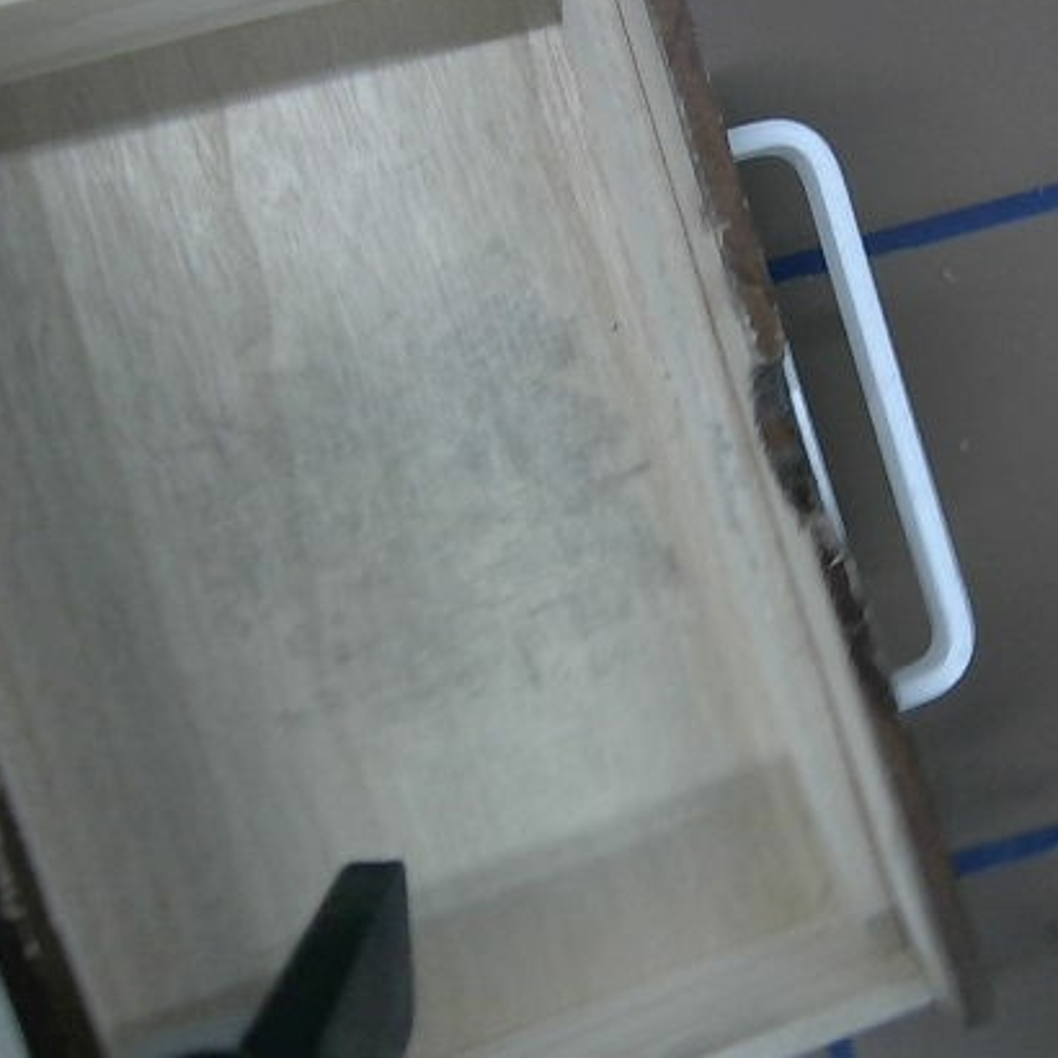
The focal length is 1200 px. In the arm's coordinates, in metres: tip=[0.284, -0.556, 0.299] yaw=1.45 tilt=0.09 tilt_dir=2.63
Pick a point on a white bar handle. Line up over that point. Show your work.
White bar handle: pixel (925, 677)
Spot straight below the gripper: (700, 629)
Offset right in the picture ≈ 0.061 m
Offset up in the picture ≈ -0.011 m
Picture right, in the arm's axes = (cos(yaw), sin(yaw)) = (cos(1.45), sin(1.45)) = (0.121, 0.993)
Picture up, in the arm's axes = (-sin(yaw), cos(yaw)) = (-0.993, 0.121)
Move = offset right · picture right + offset up · picture up = 0.061 · (0.121, 0.993) + (-0.011) · (-0.993, 0.121) = (0.018, 0.059) m
New position = tip + move = (0.284, -0.556) + (0.018, 0.059) = (0.302, -0.497) m
Distance to move = √(0.018² + 0.059²) = 0.062 m
Lined up before the move (within 0.02 m)? 0.062 ≥ 0.02, so no
